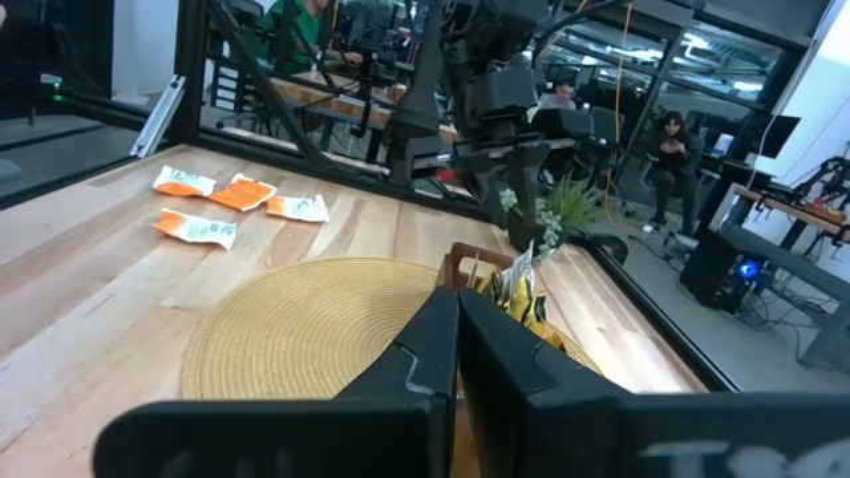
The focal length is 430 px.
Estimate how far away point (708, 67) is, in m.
3.83
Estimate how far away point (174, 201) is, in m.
0.51
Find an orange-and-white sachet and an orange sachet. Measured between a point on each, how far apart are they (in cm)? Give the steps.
Orange-and-white sachet: pixel (190, 227), depth ≈ 46.2 cm
Orange sachet: pixel (246, 193), depth ≈ 56.8 cm
Gap in the image plane ≈ 5.1 cm
Depth gap = 56.8 - 46.2 = 10.6 cm
Straight-line distance = √(gap in the image plane² + depth gap²) = √(5.1² + 10.6²) = 11.8 cm
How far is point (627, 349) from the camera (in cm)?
47.9
